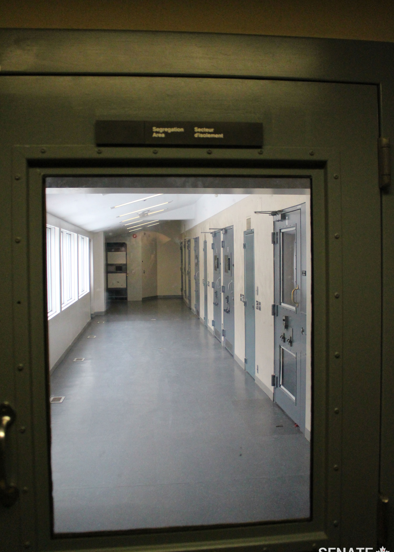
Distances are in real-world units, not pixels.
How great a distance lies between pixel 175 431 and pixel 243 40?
12.3 ft

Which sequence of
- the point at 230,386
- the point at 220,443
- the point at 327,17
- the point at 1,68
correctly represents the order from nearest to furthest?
the point at 1,68, the point at 327,17, the point at 220,443, the point at 230,386

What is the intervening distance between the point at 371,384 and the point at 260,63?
109 centimetres

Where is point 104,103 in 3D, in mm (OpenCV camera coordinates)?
(-286, -531, 1180)

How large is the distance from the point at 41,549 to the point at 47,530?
0.06 m

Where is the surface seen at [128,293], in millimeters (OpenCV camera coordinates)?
(-3081, 798, 17163)

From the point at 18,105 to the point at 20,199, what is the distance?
281mm

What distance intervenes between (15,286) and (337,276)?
1.00 meters

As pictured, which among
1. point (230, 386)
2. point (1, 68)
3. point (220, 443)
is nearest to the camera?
point (1, 68)

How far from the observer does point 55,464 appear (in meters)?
3.49

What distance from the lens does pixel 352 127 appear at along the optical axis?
49.1 inches

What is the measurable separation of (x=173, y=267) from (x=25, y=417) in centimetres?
1747

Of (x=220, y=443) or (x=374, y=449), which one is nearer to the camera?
(x=374, y=449)

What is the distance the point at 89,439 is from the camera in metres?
3.95

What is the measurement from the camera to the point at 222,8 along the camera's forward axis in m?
1.31

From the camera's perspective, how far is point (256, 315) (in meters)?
5.62

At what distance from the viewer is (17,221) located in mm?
1144

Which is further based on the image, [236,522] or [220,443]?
[220,443]

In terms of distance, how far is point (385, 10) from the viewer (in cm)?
138

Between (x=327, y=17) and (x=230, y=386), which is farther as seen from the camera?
(x=230, y=386)

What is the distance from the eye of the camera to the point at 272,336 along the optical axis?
16.0ft

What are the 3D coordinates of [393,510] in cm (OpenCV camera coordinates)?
(65, 77, 126)

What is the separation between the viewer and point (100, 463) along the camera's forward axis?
3.46 m
